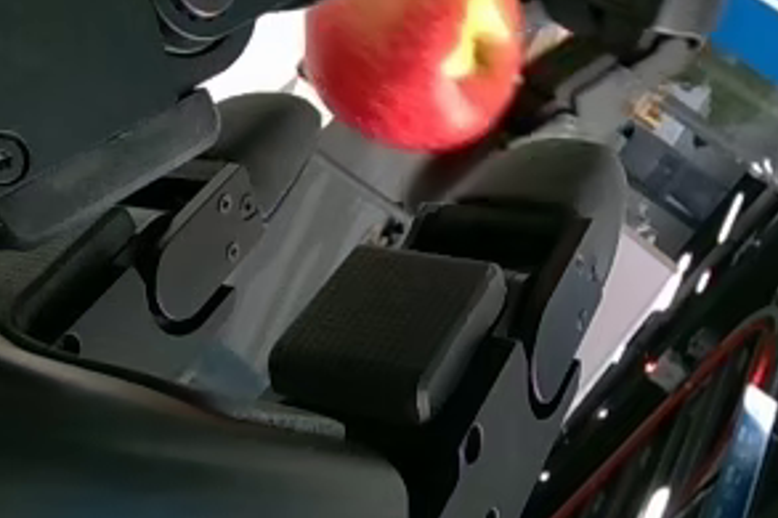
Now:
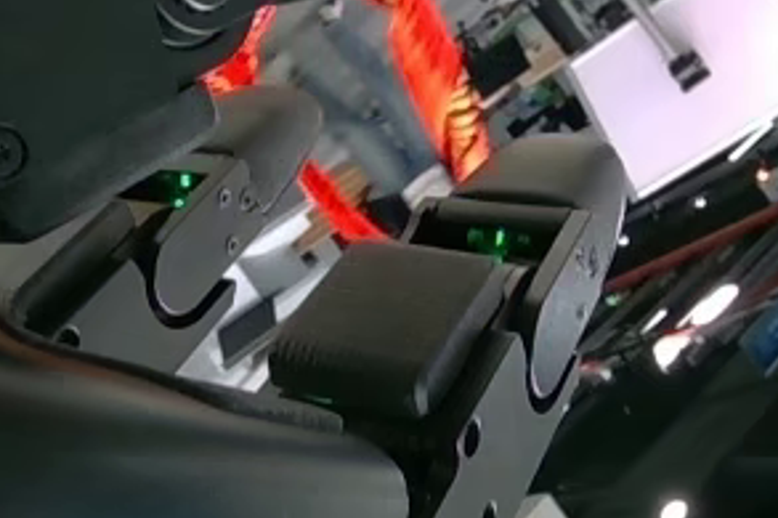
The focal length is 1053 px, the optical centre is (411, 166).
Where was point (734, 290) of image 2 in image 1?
[665, 492]
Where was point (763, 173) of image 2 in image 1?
[650, 366]
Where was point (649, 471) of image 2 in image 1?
out of view
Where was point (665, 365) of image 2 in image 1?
out of view
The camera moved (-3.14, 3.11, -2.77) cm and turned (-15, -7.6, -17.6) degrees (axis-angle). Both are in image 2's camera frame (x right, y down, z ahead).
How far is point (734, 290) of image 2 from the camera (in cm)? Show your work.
In image 1: (665, 492)
Lens distortion: small
Corrected for the turn = (665, 492) rotated by (15, 7.6, 17.6) degrees = (730, 297)
Parallax in y = 297 − 290 = 7 px, too small to triangulate
Estimated depth ≈ 433.0 cm
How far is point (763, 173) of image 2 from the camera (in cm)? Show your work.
In image 1: (650, 366)
Lens distortion: small
Corrected for the turn = (650, 366) rotated by (15, 7.6, 17.6) degrees = (762, 179)
Parallax in y = 179 − 173 = 6 px, too small to triangulate
Estimated depth ≈ 491.4 cm
